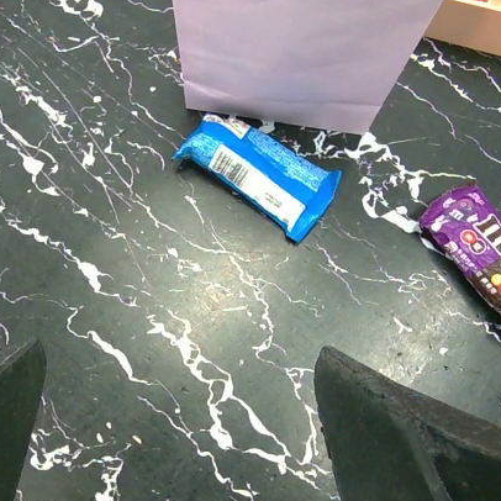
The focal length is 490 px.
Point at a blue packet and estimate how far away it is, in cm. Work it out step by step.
Position in the image: (280, 182)
Endpoints: (200, 125), (324, 211)
Size in pixels = √((324 - 200)² + (211 - 125)²) = 151 px
True size ≈ 11.5 cm
Depth = focal length · true size / size in pixels = 490 · 11.5 / 151 = 37.3 cm
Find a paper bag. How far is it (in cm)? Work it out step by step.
Position in the image: (305, 61)
Endpoints: (182, 64), (404, 64)
Size in pixels = 404 - 182 = 222 px
True size ≈ 14.8 cm
Depth = focal length · true size / size in pixels = 490 · 14.8 / 222 = 32.7 cm
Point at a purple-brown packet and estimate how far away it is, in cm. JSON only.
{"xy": [460, 221], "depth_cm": 35.6}
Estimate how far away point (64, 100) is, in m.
0.419
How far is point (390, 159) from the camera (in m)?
0.388
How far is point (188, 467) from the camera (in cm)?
35.9
